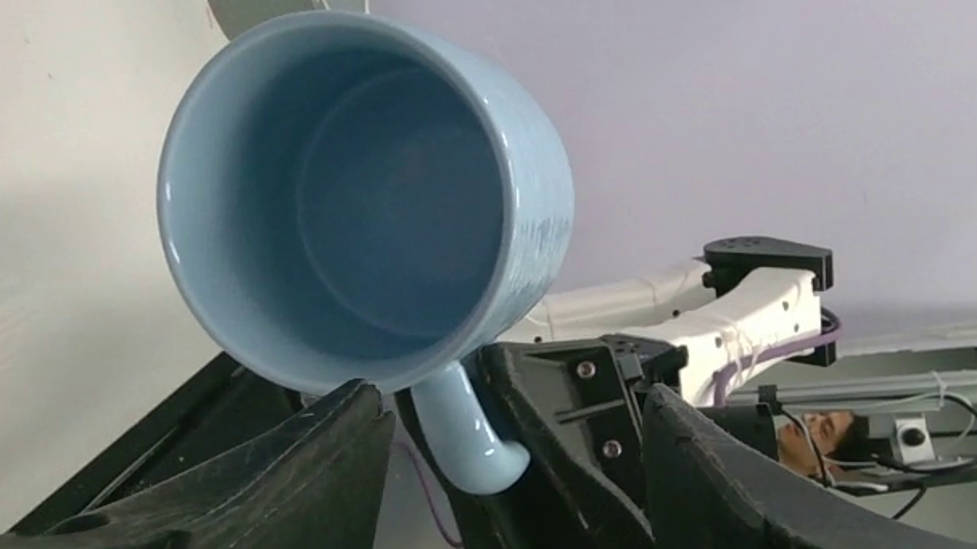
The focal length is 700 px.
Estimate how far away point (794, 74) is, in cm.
79.5
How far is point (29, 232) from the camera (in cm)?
34.1
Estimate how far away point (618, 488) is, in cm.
22.5
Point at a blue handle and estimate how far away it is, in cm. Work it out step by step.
Position in the image: (483, 461)
Edge pixels: (433, 457), (486, 417)
Span in pixels = √((486 - 433)² + (457 - 417)²) = 66 px
Real span ≈ 1.8 cm
Depth = focal length · real span / span in pixels = 700 · 1.8 / 66 = 19.1 cm
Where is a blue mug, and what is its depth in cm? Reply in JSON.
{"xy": [366, 174], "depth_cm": 19.9}
